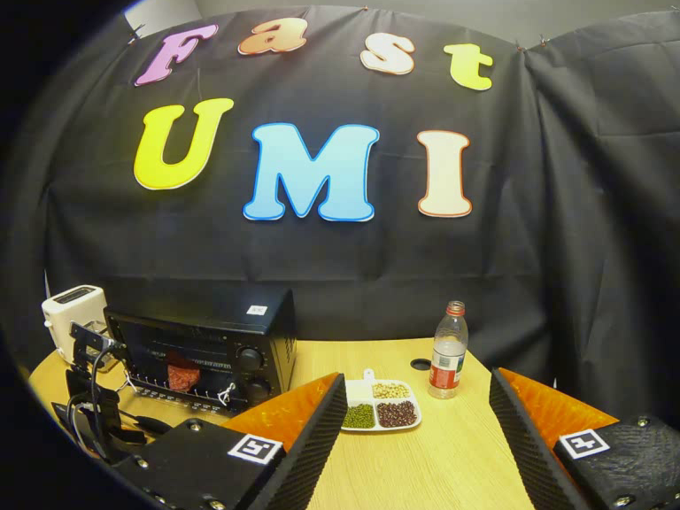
- closest to lens, the surface at x=290, y=189 or the dish at x=382, y=405: the dish at x=382, y=405
- closer to camera (the surface at x=574, y=318 vs the surface at x=330, y=467): the surface at x=330, y=467
- the surface at x=497, y=355 camera depth: 0.682 m
- estimated depth of the surface at x=202, y=201: 0.676 m
- the surface at x=458, y=405 z distance from camera: 0.383 m
- the surface at x=214, y=153 observed depth: 0.666 m
- range the surface at x=290, y=189 to the dish at x=382, y=405: 0.562 m
